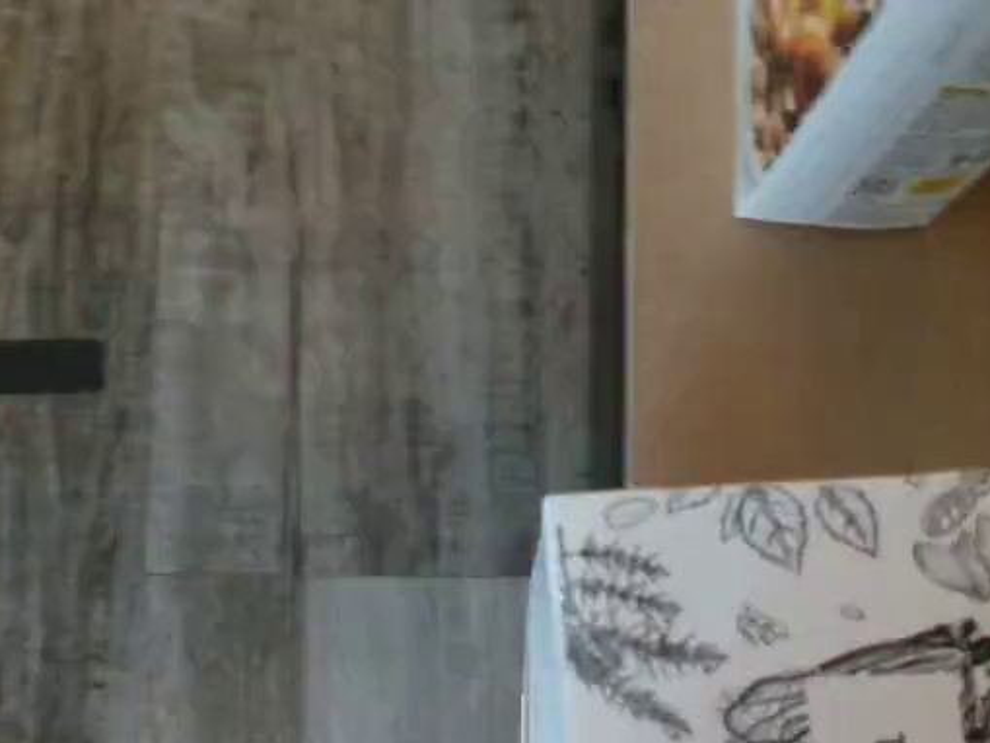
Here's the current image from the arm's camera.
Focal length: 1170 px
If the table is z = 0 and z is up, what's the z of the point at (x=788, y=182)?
32 mm.
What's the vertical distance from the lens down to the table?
330 mm.
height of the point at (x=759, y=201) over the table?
16 mm.
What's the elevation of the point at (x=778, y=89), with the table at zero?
51 mm.
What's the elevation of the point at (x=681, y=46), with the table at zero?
0 mm.
